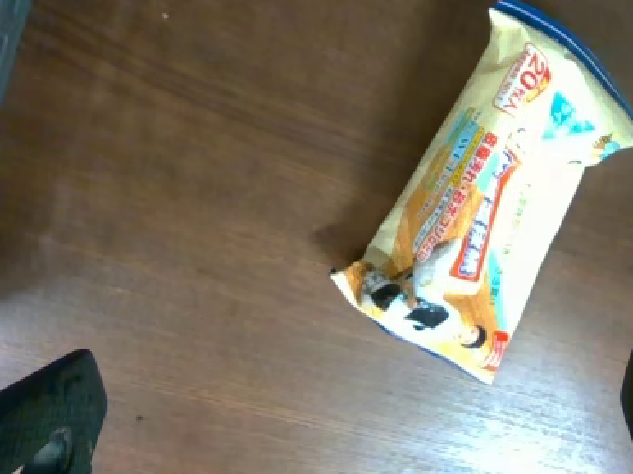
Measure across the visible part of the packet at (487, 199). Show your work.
Actual size ≈ 19.8 cm
Opposite edges: (398, 335), (587, 49)
Size in the image = sqrt((587 - 398)^2 + (335 - 49)^2) = 343 px
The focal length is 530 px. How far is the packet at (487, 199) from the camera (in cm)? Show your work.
Distance from the camera = focal length * actual size / size in the image = 530 * 19.8 / 343 = 30.6 cm
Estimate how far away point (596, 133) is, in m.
0.311
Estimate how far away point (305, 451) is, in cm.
36.1
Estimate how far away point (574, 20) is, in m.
0.345
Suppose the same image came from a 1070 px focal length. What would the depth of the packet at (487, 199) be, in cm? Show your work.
Distance from the camera = focal length * actual size / size in the image = 1070 * 19.8 / 343 = 61.8 cm
